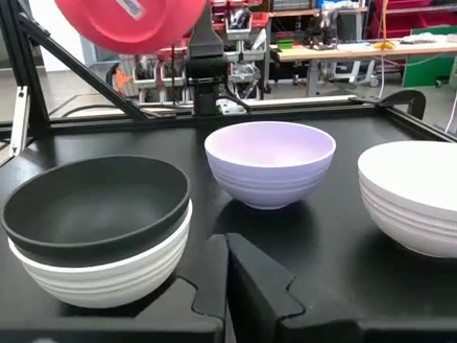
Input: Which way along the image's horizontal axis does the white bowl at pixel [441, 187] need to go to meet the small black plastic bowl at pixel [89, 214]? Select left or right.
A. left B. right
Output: A. left
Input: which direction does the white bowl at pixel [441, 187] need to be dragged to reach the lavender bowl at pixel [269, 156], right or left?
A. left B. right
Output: A. left
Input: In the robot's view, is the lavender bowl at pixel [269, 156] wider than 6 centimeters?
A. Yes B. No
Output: A. Yes
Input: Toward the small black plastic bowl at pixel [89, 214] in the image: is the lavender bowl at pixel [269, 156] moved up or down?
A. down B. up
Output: A. down
